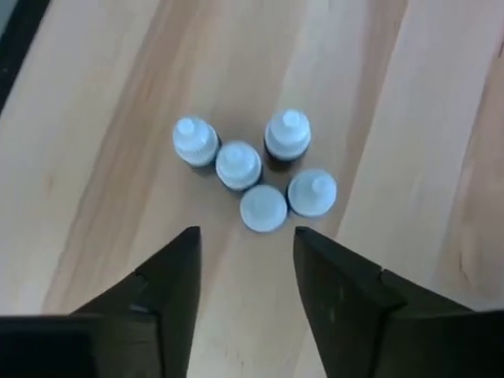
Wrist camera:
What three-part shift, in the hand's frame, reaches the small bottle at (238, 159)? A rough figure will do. Left 0 inches; up 1 inch; forward 1 inch
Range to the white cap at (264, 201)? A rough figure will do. Approx. 5 inches
